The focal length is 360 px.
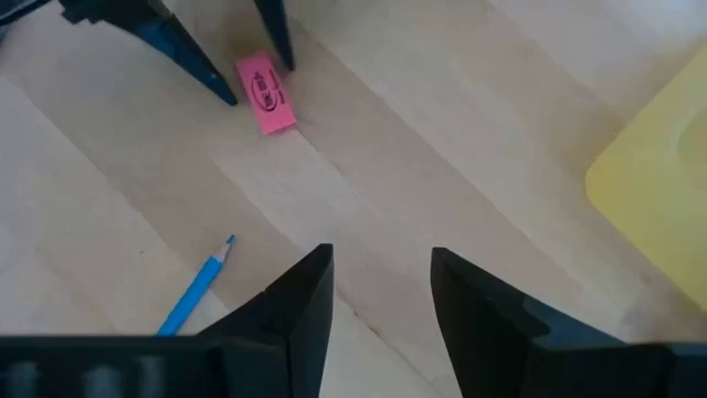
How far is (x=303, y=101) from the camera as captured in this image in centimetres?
20.4

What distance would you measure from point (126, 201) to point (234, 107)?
77 mm

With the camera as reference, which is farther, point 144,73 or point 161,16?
point 144,73

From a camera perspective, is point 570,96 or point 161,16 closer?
point 161,16

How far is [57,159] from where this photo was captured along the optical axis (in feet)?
0.639

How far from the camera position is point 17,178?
192 millimetres

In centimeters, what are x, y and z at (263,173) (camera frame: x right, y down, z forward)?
(-4.8, -1.3, 19.7)

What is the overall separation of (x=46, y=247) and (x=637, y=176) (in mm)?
297

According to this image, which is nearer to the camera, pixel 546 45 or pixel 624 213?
pixel 624 213

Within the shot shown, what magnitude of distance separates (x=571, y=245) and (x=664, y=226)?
0.136 feet

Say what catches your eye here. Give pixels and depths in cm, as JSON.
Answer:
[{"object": "eraser", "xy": [265, 94], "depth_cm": 19.9}]

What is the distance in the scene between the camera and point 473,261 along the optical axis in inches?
7.62

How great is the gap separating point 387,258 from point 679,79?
0.203 m

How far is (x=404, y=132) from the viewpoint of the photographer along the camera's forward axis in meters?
0.203

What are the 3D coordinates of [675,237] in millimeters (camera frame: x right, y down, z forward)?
(151, 19, 166)

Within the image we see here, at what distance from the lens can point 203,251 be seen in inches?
7.46

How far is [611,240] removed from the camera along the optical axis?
7.77 inches

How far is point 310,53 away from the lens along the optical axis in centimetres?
20.9
